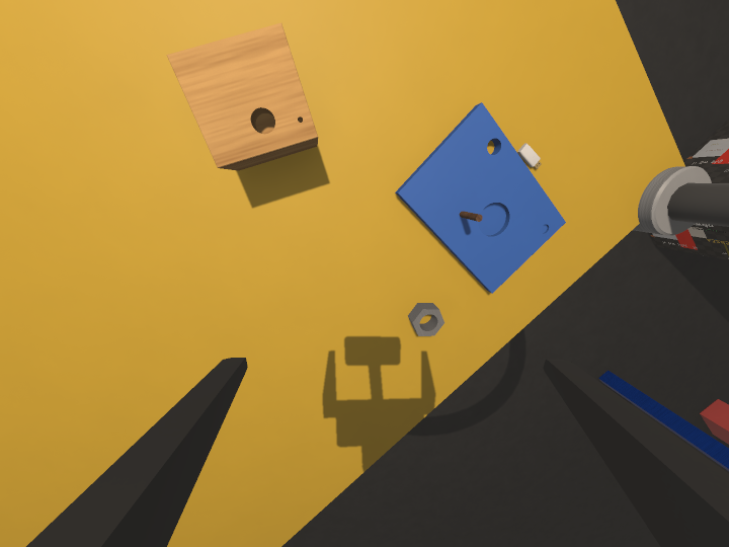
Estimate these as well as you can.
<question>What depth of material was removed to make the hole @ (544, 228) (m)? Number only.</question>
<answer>0.003</answer>
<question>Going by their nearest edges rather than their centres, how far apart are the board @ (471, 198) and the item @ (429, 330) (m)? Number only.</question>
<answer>0.063</answer>
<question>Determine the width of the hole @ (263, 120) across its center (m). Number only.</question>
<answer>0.019</answer>
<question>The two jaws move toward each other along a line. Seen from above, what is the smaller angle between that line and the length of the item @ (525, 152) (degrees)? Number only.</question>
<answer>38</answer>
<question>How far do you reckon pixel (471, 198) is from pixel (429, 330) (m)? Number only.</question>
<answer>0.172</answer>
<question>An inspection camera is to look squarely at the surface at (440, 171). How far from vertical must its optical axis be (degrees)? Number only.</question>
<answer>0</answer>
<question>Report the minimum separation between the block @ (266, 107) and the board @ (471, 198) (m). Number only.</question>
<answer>0.098</answer>
